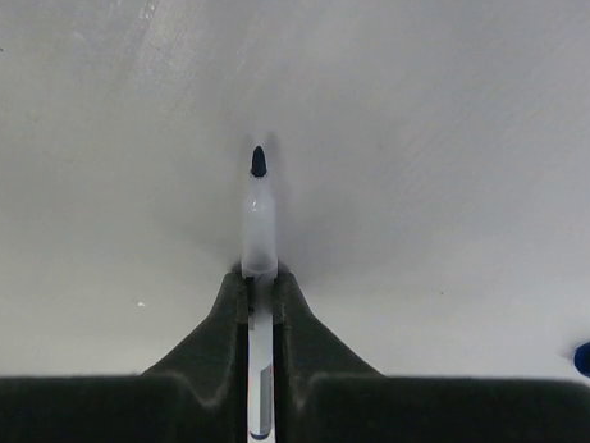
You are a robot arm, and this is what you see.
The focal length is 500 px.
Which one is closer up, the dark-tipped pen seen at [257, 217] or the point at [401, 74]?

The point at [401, 74].

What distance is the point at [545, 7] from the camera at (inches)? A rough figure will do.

4 in.

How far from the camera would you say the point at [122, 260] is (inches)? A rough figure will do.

6 in.

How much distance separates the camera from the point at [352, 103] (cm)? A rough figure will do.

11 cm.

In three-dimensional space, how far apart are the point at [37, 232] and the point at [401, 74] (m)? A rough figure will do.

0.10 m.

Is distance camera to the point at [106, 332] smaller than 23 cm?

Yep.

